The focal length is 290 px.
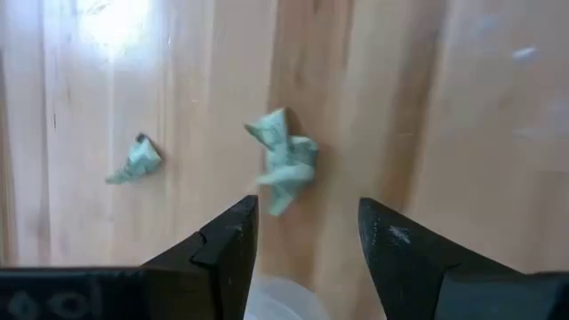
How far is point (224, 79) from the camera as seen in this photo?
19.4 centimetres

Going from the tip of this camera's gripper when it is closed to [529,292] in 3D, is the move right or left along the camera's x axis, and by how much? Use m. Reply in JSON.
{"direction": "right", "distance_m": 0.024}

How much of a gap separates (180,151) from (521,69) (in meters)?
0.210

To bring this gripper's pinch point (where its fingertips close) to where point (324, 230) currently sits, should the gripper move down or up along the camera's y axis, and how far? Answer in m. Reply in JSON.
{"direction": "down", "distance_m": 0.024}

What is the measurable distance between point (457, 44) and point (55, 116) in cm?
32.4

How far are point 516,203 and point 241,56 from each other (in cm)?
17.5

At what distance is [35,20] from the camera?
25.7cm

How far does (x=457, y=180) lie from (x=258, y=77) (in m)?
0.130

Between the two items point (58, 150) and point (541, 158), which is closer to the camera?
point (541, 158)

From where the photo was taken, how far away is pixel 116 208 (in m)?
0.251

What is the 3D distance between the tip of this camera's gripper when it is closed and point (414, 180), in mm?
78

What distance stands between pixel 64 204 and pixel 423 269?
0.327 m

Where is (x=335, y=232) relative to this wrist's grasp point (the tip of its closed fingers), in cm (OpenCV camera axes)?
(2.0, 2.4, 7.0)

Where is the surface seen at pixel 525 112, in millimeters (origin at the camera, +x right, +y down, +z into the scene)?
(114, -24, 135)

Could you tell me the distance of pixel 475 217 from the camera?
0.490 ft

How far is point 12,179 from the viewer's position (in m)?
0.303

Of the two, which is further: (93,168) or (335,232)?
(93,168)

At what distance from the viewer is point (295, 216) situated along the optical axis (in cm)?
18.8

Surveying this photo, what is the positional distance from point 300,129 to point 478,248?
118mm

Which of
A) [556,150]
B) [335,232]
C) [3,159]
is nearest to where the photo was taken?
[556,150]

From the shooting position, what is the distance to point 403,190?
16.1 centimetres

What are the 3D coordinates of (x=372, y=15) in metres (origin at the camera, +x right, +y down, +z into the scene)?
(0.047, -0.080, 0.155)

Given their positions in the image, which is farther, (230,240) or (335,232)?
(335,232)

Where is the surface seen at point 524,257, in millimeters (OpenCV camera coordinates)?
(120, 48, 144)

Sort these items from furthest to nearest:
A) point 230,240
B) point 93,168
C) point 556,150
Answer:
point 93,168 > point 556,150 > point 230,240

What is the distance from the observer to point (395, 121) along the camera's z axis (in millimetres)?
158

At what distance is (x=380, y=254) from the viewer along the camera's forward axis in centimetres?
8.6
